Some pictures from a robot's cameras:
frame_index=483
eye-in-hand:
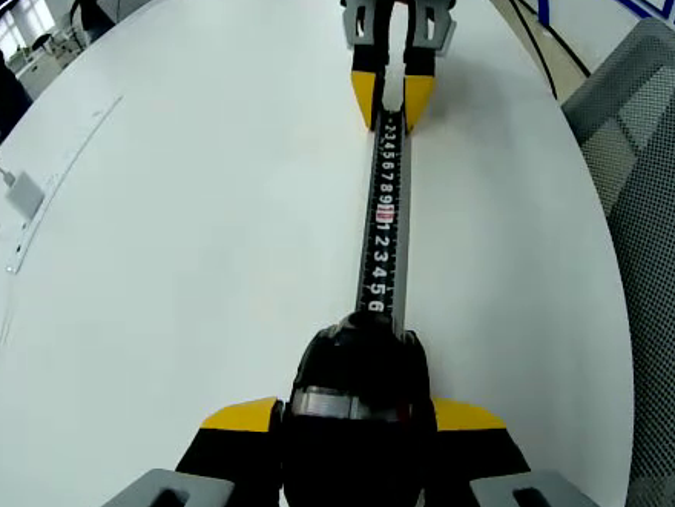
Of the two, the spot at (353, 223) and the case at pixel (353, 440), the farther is the spot at (353, 223).
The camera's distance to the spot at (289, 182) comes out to 23.9 cm.
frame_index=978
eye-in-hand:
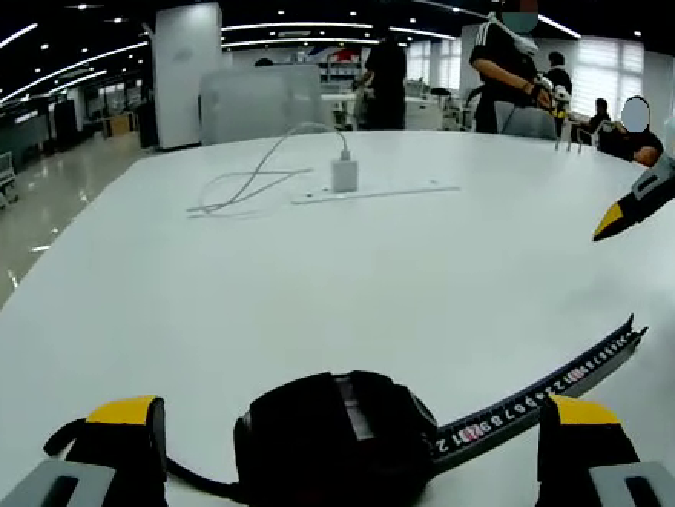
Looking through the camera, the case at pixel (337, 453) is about 9.1 cm away.
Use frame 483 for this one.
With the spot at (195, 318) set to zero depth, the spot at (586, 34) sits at 119.4 cm.
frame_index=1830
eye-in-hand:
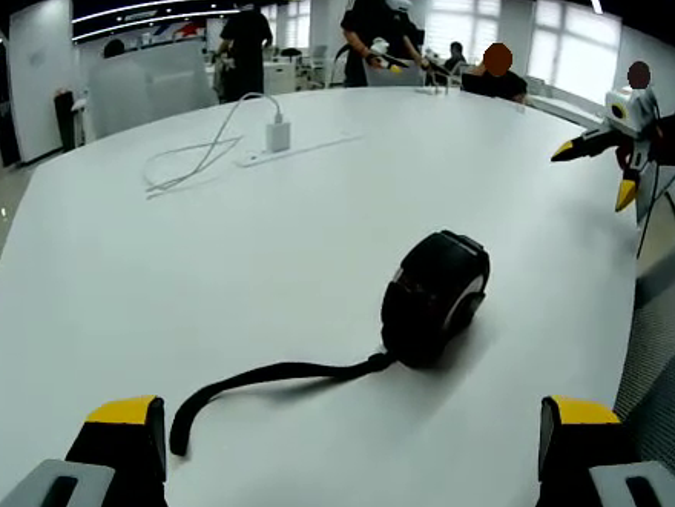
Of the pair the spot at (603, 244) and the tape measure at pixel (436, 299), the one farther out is the spot at (603, 244).
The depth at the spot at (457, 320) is 21.4 cm.
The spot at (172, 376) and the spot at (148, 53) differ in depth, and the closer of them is the spot at (172, 376).
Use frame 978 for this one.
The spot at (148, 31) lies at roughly 354.8 cm from the camera.
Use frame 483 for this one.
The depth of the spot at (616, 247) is 20.0 cm.
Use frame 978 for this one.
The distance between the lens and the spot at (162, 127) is 423.4 cm.
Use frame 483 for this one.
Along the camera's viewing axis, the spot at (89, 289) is 21.6 cm out.
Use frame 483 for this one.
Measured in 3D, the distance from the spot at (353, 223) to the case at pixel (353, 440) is 15.3 cm.
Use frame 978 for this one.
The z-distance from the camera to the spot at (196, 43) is 388.4 cm.
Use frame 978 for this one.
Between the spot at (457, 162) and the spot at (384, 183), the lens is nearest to the spot at (384, 183).
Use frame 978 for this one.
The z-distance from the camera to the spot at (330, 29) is 503.8 cm.
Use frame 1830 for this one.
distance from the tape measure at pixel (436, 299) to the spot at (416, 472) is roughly 10.9 cm
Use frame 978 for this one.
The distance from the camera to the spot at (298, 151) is 83.2 cm.
